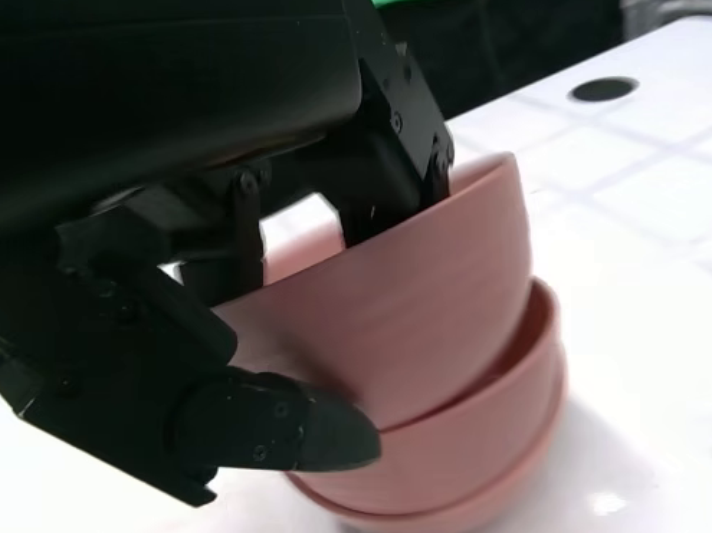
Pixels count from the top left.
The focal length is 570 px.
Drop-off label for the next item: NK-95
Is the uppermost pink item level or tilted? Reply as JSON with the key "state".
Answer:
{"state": "tilted"}
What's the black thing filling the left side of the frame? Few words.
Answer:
a black robot gripper
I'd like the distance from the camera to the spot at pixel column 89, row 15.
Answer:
Roughly 6.0 centimeters from the viewpoint.
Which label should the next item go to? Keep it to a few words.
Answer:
NK-95
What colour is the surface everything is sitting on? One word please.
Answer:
White
